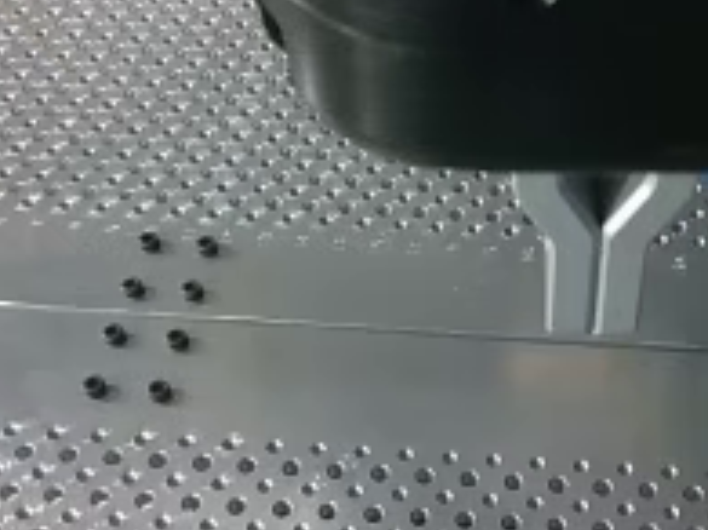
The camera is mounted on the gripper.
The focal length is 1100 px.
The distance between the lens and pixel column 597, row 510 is 47.4 cm.
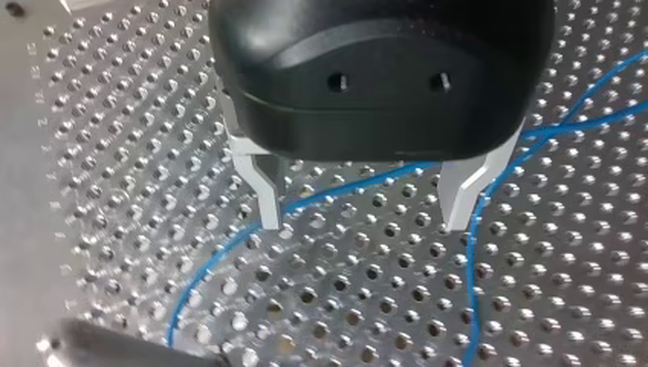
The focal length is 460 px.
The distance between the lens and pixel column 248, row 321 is 25.4 cm.
